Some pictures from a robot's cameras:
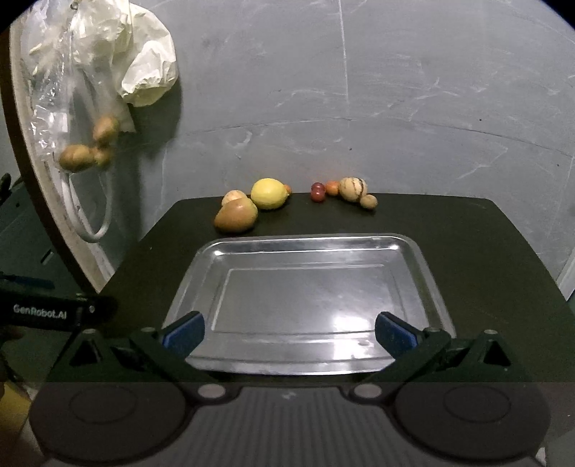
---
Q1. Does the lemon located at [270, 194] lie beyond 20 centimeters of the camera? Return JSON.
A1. {"result": true}

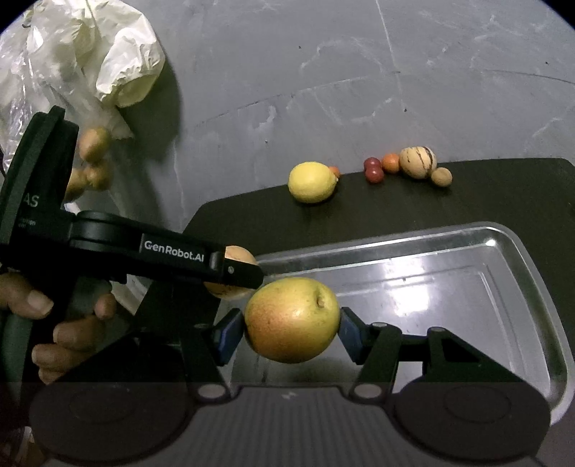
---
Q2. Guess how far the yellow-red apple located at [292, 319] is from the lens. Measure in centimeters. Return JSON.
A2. {"result_cm": 12}

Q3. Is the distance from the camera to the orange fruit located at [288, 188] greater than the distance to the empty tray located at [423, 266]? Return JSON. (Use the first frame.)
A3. {"result": true}

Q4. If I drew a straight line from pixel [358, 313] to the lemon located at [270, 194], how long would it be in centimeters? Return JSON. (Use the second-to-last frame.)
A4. {"result_cm": 25}

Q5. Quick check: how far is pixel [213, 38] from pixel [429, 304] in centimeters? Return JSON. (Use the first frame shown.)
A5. {"result_cm": 52}

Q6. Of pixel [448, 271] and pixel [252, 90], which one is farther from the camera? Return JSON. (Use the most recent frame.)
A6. {"result": "pixel [252, 90]"}

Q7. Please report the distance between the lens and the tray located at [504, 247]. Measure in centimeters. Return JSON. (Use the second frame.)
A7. {"result_cm": 20}

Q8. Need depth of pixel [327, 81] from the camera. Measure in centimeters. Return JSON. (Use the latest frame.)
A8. {"result_cm": 30}

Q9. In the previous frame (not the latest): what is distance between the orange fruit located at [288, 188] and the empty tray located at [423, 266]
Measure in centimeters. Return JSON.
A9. {"result_cm": 28}

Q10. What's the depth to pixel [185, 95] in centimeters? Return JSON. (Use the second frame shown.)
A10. {"result_cm": 33}

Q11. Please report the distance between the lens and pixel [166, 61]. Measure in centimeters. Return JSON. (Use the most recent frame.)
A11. {"result_cm": 29}

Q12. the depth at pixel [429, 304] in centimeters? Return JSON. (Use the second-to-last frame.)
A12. {"result_cm": 26}

